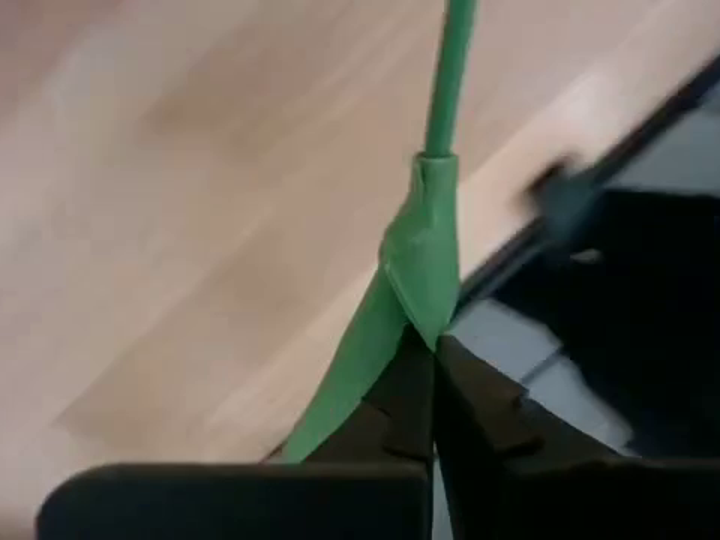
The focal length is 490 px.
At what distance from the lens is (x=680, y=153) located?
0.780 feet

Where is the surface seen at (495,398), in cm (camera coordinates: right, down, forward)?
(2.0, 1.9, 7.1)

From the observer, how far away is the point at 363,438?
0.200 feet

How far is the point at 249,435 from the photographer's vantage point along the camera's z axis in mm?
229

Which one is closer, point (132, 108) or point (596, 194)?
point (132, 108)

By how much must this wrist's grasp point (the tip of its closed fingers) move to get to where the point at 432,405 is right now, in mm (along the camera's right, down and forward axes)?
(-4, 1, -35)

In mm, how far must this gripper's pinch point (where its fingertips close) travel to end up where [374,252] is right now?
94

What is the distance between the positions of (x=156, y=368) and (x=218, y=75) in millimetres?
110

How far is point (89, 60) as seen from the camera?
0.13 m

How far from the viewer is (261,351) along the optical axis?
8.02 inches

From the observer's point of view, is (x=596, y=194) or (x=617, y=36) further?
(x=596, y=194)

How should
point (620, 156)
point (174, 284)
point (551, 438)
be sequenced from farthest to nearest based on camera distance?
point (620, 156) > point (174, 284) > point (551, 438)

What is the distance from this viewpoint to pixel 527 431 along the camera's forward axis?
0.202 ft

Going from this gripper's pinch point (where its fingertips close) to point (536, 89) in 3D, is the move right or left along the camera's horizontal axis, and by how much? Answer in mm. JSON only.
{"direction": "right", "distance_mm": 54}

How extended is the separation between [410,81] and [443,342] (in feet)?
0.34

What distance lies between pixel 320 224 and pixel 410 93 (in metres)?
0.06

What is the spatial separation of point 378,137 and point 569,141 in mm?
92

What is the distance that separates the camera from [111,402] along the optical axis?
18.7 cm

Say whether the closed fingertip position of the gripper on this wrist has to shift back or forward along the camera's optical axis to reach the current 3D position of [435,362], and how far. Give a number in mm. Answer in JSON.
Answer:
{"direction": "back", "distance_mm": 23}

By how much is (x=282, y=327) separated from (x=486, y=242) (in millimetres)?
98

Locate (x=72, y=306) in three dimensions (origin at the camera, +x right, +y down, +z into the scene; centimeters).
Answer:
(-9.3, 1.2, 16.0)

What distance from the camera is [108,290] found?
16.2 centimetres

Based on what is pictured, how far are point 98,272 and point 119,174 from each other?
0.112 feet

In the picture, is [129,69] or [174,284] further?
[174,284]

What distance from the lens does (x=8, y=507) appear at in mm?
195

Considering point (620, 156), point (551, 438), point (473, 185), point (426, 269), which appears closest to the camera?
point (551, 438)

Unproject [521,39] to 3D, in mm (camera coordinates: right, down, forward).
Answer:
(58, -82, 171)
